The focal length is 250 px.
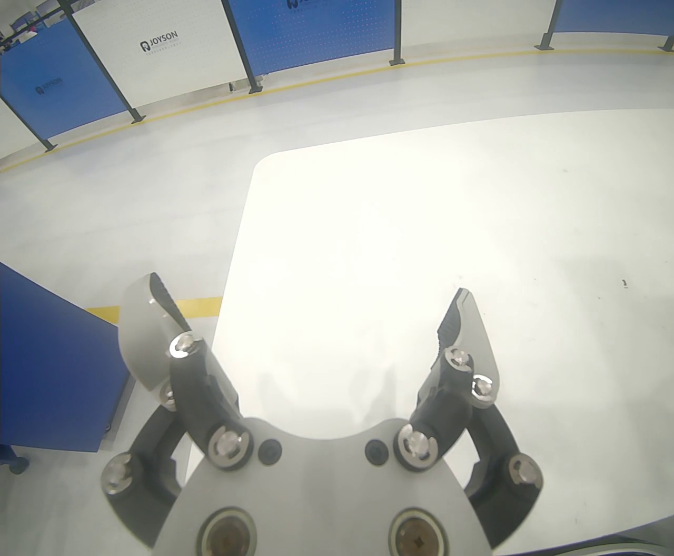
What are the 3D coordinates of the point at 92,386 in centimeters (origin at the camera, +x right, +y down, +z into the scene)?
(-78.6, 36.5, 79.4)

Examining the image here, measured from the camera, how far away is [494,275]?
29.1 cm

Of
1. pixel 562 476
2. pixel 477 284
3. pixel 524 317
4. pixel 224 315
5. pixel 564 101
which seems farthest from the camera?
pixel 564 101

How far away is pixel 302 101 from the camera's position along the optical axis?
2.31 metres

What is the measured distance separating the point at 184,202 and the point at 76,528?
1.69 meters

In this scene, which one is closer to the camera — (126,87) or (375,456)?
(375,456)

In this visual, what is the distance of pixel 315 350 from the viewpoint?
27.3 cm

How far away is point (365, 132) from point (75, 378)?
2.03 meters

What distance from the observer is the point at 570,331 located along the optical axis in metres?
0.24

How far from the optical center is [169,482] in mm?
69

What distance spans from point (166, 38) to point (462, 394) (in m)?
3.64

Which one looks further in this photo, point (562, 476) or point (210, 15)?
point (210, 15)

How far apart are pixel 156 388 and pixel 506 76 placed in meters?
2.98

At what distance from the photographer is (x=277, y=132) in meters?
2.04

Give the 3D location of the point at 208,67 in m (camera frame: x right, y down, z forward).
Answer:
(-1.269, -2.240, 2.552)

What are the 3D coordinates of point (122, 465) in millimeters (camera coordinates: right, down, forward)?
(-54, 50, 62)

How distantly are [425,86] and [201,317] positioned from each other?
2464mm

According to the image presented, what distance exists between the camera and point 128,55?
2360 mm

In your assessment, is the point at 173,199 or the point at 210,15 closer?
the point at 173,199

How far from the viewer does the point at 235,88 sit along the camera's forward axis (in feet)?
9.16

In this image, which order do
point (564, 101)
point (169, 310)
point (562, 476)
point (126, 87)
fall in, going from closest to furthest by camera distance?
point (169, 310), point (562, 476), point (564, 101), point (126, 87)

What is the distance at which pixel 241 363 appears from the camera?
27.7 centimetres

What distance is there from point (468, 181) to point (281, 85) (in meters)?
3.04
